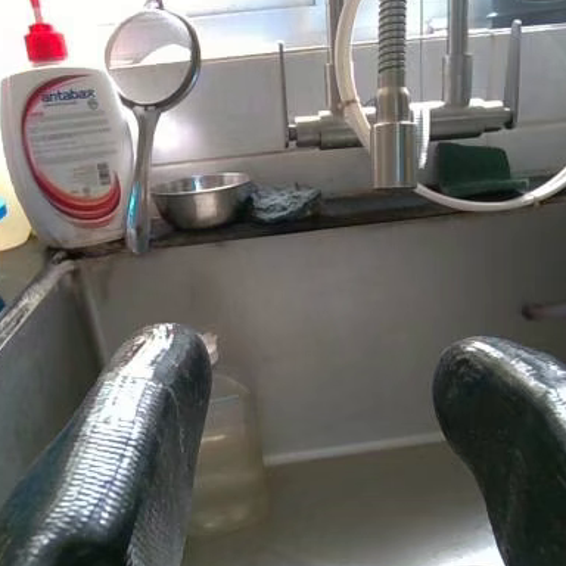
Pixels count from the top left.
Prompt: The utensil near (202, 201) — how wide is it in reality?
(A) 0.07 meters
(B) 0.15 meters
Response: A

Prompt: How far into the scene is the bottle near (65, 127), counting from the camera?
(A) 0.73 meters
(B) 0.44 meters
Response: B

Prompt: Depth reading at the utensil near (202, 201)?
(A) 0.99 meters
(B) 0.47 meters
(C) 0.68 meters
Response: B

